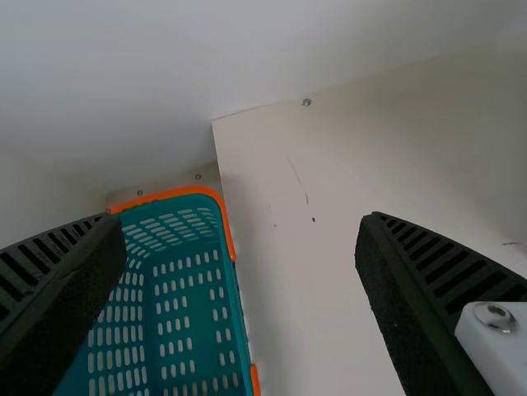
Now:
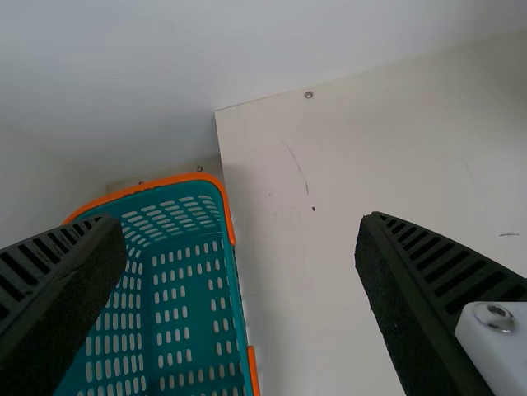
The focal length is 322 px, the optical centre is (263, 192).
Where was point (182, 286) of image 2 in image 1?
[183, 296]
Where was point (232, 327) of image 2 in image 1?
[234, 338]
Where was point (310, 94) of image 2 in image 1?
[308, 102]
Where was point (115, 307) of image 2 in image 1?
[117, 321]
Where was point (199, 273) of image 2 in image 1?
[200, 283]
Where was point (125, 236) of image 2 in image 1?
[125, 246]
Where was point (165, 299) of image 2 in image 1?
[167, 310]
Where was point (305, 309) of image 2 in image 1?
[307, 323]
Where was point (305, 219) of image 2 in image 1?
[305, 231]
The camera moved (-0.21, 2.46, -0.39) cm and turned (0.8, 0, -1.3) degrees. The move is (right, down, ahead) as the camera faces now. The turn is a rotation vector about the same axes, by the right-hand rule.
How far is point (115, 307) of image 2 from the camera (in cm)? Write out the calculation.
In image 1: (117, 321)
Lens distortion: small
With the camera's turn undone = (117, 321) rotated by (-0.8, 0, 1.3) degrees = (113, 323)
Disparity in y = 323 - 307 = 16 px
Pixels from centre = 323 - 192 = 131 px
Depth = (focal length * move down - pixels from centre * move ahead) / disparity = (322 * 2.46 - 131 * (-0.39)) / 16 = (792.12 - (-51.09)) / 16 = 843.21 / 16 = 52.7 cm
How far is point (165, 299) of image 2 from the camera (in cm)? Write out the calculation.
In image 1: (167, 310)
Lens distortion: small
With the camera's turn undone = (167, 310) rotated by (-0.8, 0, 1.3) degrees = (164, 313)
Disparity in y = 313 - 299 = 14 px
Pixels from centre = 313 - 192 = 121 px
Depth = (focal length * move down - pixels from centre * move ahead) / disparity = (322 * 2.46 - 121 * (-0.39)) / 14 = (792.12 - (-47.19)) / 14 = 839.31 / 14 = 60.0 cm
